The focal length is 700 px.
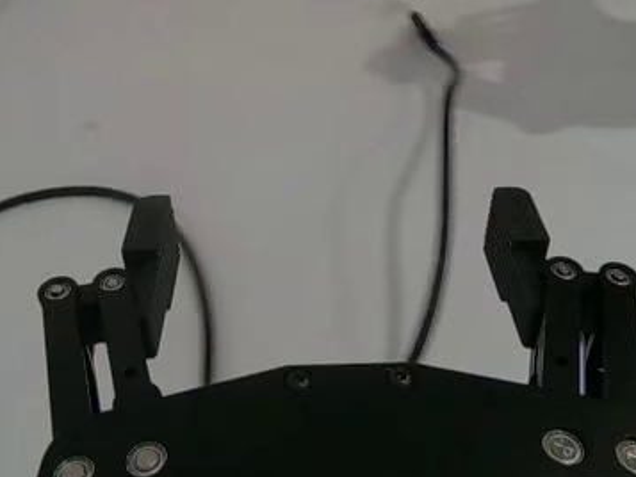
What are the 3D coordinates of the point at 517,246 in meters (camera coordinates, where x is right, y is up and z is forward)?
(0.045, -0.002, 0.159)

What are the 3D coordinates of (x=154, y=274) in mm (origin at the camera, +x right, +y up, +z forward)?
(-36, -8, 156)

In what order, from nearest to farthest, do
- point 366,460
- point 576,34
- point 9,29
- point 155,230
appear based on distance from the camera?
1. point 366,460
2. point 155,230
3. point 576,34
4. point 9,29

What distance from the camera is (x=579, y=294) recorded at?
14.7 centimetres

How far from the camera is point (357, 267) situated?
0.340 m

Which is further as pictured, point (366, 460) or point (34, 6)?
point (34, 6)

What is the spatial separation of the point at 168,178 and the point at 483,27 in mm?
220

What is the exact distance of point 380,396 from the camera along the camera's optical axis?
0.114 metres

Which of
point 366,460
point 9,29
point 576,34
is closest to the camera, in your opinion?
point 366,460

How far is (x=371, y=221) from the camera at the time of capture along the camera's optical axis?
0.354 m

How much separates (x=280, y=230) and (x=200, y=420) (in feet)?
0.841

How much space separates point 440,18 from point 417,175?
0.459ft

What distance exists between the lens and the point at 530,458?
104 mm

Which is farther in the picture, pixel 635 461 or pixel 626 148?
pixel 626 148

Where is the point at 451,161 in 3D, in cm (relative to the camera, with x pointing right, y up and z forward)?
(7.1, 4.2, 37.2)

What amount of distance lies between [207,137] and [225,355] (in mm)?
147

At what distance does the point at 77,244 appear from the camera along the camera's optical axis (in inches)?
15.28

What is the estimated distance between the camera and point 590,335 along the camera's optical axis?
145mm

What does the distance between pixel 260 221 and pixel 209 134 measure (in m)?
0.081

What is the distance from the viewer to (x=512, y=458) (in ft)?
0.342

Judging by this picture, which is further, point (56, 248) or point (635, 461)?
point (56, 248)

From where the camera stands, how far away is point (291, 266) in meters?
0.351

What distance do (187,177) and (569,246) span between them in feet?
0.683
